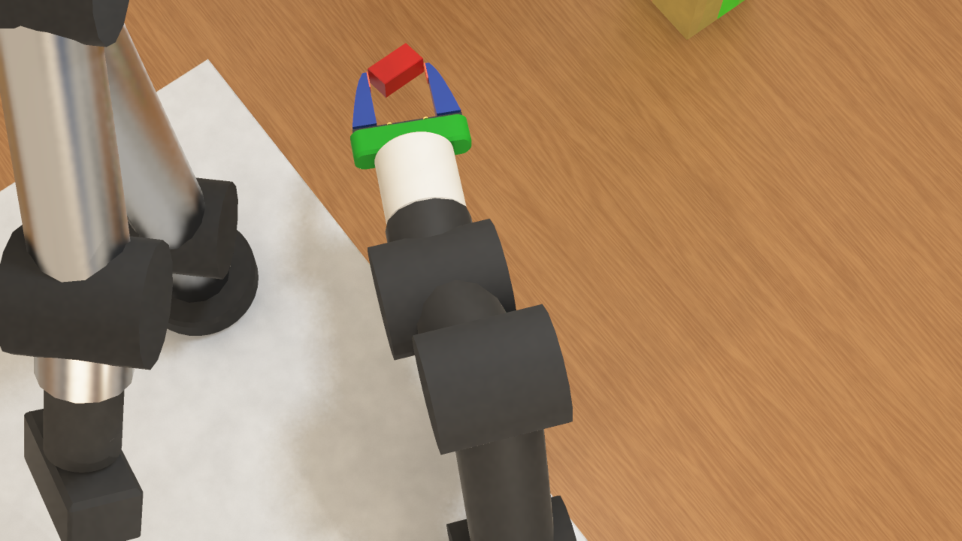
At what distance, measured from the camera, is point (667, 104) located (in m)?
2.68

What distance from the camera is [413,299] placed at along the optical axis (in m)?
1.32

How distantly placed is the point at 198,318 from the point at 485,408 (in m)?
0.48

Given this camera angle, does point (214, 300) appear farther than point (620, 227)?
No

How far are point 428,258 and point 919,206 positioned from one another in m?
1.51

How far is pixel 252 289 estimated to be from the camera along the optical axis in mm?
1637

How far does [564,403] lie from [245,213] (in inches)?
22.56

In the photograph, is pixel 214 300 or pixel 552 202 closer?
pixel 214 300

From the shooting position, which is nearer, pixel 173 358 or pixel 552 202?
pixel 173 358

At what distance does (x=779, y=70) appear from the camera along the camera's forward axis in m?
2.71

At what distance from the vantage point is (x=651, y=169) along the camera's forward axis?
263.9 centimetres

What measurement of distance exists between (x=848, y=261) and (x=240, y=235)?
49.84 inches

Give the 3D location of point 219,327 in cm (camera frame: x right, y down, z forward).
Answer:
(-27.2, 6.0, 163.5)

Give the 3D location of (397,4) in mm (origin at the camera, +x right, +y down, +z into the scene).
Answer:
(-146, -464, 2746)

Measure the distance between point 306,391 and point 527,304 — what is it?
0.96m

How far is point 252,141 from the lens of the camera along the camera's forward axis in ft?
5.67

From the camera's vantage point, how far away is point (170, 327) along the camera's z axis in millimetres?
1632

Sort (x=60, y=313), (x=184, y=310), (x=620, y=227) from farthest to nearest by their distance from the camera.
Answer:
(x=620, y=227)
(x=184, y=310)
(x=60, y=313)

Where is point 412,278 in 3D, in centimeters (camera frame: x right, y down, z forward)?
(-5.7, 0.7, 132.1)

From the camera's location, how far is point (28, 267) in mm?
1097

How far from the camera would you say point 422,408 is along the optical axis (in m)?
1.62

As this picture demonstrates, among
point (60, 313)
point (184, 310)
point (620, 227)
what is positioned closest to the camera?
point (60, 313)

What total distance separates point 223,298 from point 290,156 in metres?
1.04
